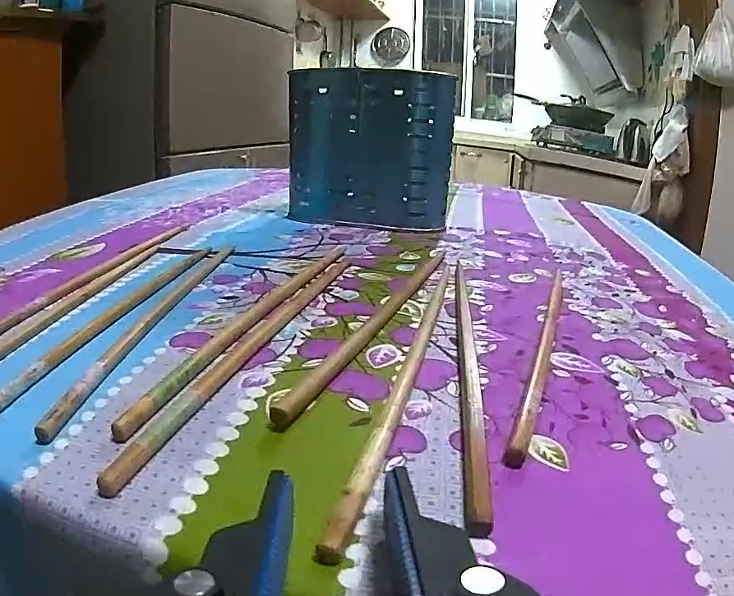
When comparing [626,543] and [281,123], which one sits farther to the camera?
[281,123]

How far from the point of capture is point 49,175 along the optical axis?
93.7 cm

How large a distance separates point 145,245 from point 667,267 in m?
0.452

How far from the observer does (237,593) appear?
0.232ft

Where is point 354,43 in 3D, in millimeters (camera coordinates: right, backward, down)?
(-67, -3416, -1902)

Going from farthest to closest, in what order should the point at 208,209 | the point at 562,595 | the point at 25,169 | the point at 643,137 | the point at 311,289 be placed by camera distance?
the point at 643,137 → the point at 25,169 → the point at 208,209 → the point at 311,289 → the point at 562,595

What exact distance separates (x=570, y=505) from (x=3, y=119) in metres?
1.112

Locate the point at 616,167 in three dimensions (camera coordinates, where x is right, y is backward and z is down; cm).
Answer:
(87.6, -159.5, -48.4)

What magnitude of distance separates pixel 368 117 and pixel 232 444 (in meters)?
0.327

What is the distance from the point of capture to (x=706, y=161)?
49.87 inches

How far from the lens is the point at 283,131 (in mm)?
1410

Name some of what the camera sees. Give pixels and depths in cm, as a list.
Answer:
- chopsticks (394, 391): 18.1 cm
- tablecloth (706, 399): 19.0 cm
- holder (371, 149): 41.5 cm

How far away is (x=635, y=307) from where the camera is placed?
0.981ft

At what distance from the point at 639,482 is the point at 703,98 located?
162.4 centimetres

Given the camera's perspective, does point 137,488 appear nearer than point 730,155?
Yes

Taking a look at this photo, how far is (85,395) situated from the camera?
0.544 ft

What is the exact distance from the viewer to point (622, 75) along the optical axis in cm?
197.6

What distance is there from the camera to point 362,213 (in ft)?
1.428
